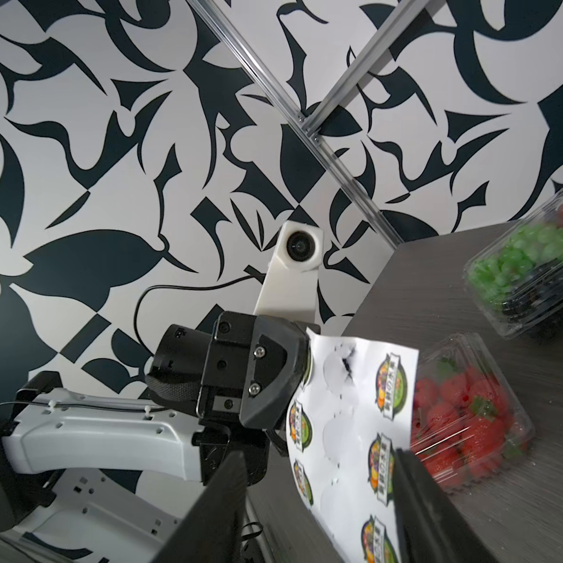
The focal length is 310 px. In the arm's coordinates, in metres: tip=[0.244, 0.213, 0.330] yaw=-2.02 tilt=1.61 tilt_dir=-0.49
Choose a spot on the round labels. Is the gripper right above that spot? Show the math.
Round labels: pixel (388, 380)
Going straight down, the gripper lands at: (363, 493)
Error right in the image ≈ 0.027 m
Error up in the image ≈ 0.014 m
Image right, in the arm's axes = (cos(yaw), sin(yaw)) = (cos(-2.02), sin(-2.02)) = (-0.434, -0.901)
Image up, in the arm's axes = (-sin(yaw), cos(yaw)) = (0.901, -0.434)
Move = error right · image right + error up · image up = 0.027 · (-0.434, -0.901) + 0.014 · (0.901, -0.434) = (0.001, -0.030) m
Goal = tip + move = (0.244, 0.213) + (0.001, -0.030) = (0.245, 0.183) m
Length of the move = √(0.001² + (-0.030)²) = 0.030 m
Lined up (within 0.02 m)? 0.030 ≥ 0.02, so no
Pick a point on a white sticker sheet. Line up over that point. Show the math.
White sticker sheet: pixel (345, 438)
Going straight down, the gripper lands at: (363, 493)
Error right in the image ≈ -0.002 m
Error up in the image ≈ 0.018 m
Image right, in the arm's axes = (cos(yaw), sin(yaw)) = (cos(-2.02), sin(-2.02)) = (-0.434, -0.901)
Image up, in the arm's axes = (-sin(yaw), cos(yaw)) = (0.901, -0.434)
Move = error right · image right + error up · image up = -0.002 · (-0.434, -0.901) + 0.018 · (0.901, -0.434) = (0.017, -0.006) m
Goal = tip + move = (0.244, 0.213) + (0.017, -0.006) = (0.261, 0.207) m
Length of the move = √(0.017² + (-0.006)²) = 0.018 m
Lined up to begin with (within 0.02 m)? 0.018 < 0.02, so yes
